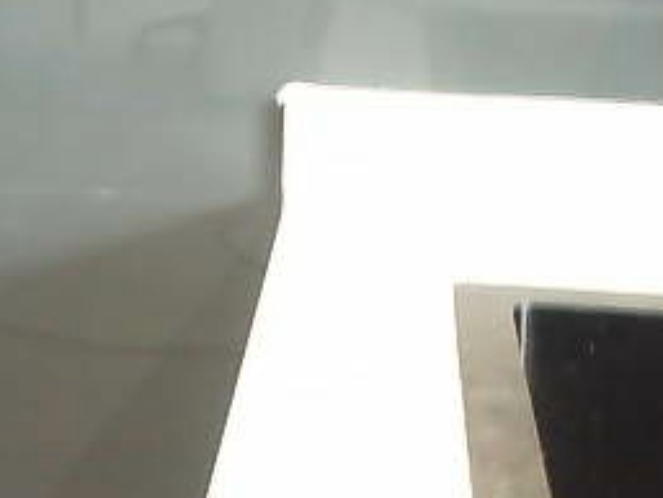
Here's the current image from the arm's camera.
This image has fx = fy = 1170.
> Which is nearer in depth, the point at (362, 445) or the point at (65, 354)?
The point at (362, 445).
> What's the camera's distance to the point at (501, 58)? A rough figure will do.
62 centimeters.
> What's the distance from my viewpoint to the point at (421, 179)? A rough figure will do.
62 centimeters.
